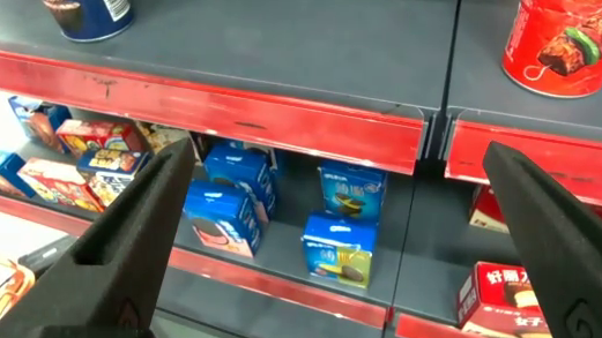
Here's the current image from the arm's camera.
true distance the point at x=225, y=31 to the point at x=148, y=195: 271 mm
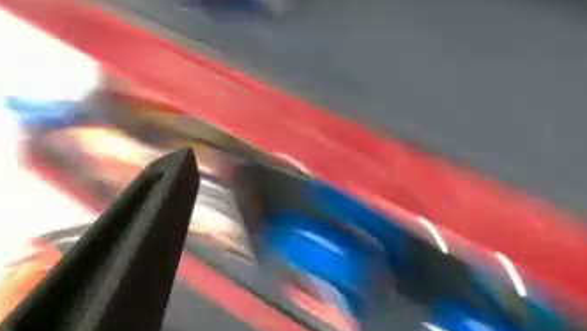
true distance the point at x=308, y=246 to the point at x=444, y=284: 194 mm
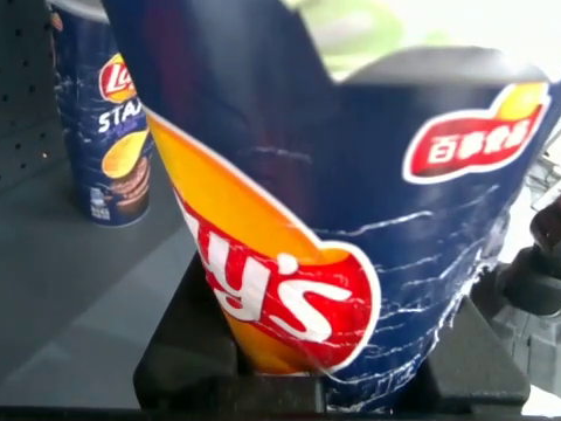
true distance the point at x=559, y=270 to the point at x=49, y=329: 504 mm
